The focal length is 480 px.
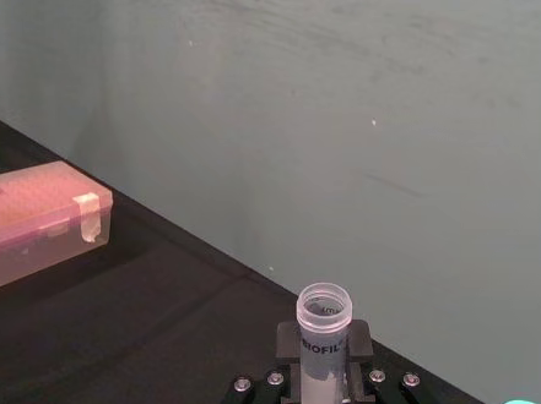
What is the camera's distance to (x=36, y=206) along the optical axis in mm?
407

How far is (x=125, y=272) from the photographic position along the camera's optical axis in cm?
43.8

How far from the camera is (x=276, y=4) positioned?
0.760m

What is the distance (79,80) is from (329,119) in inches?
25.67

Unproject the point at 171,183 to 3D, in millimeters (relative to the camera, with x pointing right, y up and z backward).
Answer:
(-211, 42, -1048)

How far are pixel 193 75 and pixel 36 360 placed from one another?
2.167 feet

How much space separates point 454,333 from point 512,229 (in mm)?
208

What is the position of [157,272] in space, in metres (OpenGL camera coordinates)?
(-0.100, -0.062, -0.444)

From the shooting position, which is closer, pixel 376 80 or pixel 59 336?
pixel 59 336

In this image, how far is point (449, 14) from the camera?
61.4 cm

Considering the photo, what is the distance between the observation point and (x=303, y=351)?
152 millimetres

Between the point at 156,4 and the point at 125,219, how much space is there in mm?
571

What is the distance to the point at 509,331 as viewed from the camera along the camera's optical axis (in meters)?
0.714

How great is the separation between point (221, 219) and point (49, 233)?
0.595 metres

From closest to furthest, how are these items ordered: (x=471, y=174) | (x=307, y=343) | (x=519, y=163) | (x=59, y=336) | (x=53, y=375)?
1. (x=307, y=343)
2. (x=53, y=375)
3. (x=59, y=336)
4. (x=519, y=163)
5. (x=471, y=174)

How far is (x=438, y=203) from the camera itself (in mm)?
710

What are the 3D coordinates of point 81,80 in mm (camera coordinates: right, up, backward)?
(-432, 281, -1114)

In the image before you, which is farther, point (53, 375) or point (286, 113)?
point (286, 113)

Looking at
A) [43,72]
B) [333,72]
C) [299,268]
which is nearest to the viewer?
[333,72]

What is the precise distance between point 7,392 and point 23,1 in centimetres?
110.0

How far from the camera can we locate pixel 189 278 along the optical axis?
443 mm

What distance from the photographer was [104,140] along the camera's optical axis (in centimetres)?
113.4

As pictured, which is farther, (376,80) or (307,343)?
(376,80)
